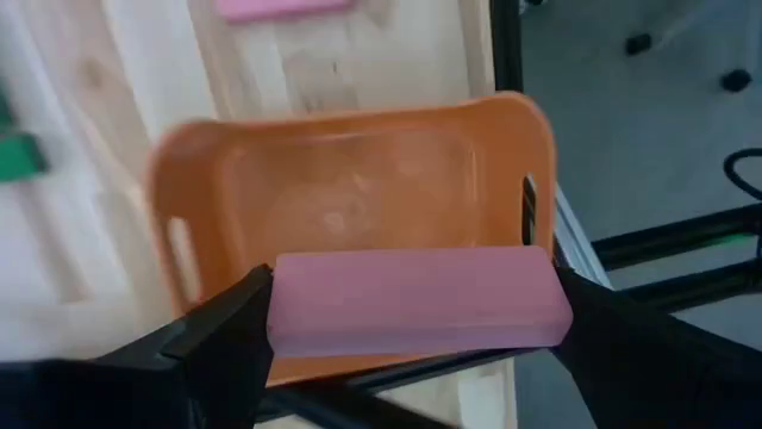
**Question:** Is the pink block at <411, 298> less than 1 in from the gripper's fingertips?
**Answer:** Yes.

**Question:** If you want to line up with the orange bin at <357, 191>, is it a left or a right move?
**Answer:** Left.

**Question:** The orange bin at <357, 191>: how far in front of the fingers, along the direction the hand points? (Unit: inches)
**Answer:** 6.4 in.

